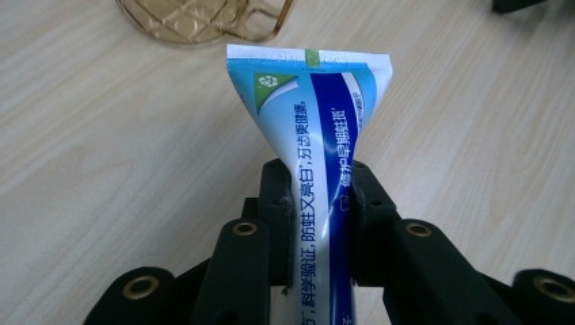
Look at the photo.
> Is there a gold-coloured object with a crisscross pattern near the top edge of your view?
Yes, a gold-coloured object with a crisscross pattern is partly visible at the top.
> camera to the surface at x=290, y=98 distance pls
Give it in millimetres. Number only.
87
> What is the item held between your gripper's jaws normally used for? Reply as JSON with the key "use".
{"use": "cleaning teeth"}
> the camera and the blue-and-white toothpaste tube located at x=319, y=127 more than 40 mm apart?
Yes
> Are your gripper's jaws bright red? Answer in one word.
No
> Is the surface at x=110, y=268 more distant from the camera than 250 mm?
No
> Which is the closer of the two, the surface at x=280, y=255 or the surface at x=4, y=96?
surface at x=280, y=255
